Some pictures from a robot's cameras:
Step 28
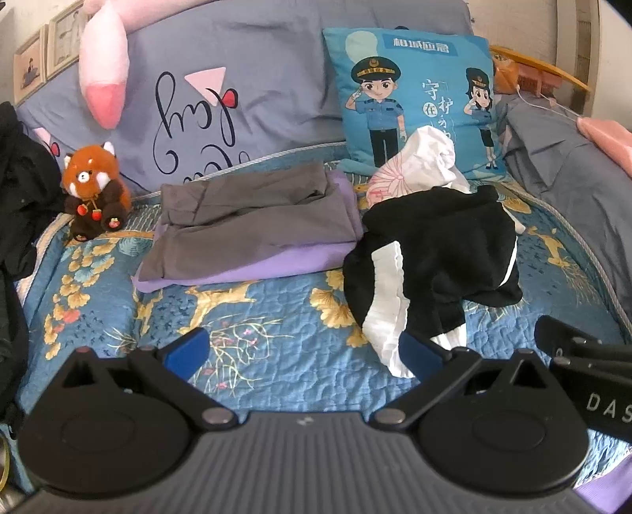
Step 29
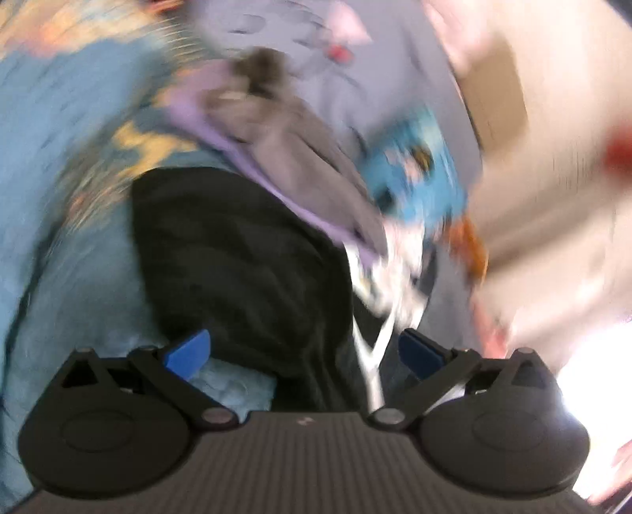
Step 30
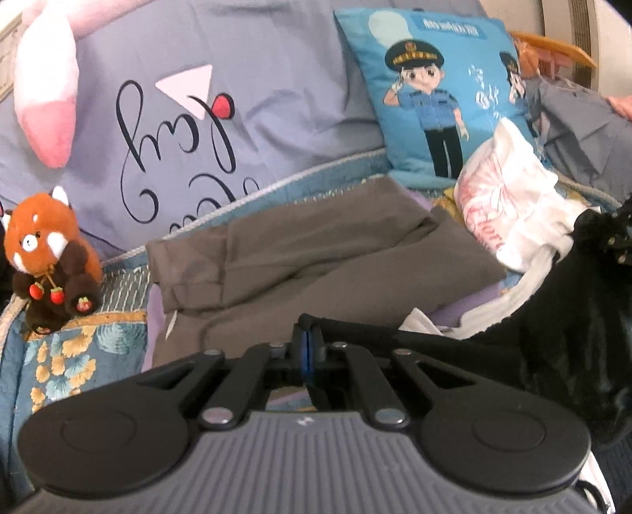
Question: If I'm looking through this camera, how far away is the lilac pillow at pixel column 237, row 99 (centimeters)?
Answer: 44.4 centimeters

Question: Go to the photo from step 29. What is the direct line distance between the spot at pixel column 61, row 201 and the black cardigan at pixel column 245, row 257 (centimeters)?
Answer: 16.0 centimeters

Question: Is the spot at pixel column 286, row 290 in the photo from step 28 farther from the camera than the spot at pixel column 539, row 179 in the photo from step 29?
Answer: No

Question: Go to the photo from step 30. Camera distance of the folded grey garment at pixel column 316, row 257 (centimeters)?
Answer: 27.0 centimeters

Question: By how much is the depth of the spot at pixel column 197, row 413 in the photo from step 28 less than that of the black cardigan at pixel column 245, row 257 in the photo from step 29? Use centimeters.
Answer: 18.0 centimeters

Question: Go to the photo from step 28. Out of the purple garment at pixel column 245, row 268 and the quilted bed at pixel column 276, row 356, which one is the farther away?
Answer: The purple garment

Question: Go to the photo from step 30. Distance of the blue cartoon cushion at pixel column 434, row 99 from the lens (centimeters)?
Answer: 39.3 centimeters

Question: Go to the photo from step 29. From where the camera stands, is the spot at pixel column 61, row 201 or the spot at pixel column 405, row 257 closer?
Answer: The spot at pixel column 61, row 201

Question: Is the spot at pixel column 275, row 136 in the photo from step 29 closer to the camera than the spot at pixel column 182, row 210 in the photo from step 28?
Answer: Yes

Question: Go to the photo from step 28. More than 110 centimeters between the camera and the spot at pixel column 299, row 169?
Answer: No

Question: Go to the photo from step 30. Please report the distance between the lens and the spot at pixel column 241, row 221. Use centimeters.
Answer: 33.4 centimeters

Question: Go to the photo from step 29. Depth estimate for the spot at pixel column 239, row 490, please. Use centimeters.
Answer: 3.9 centimeters

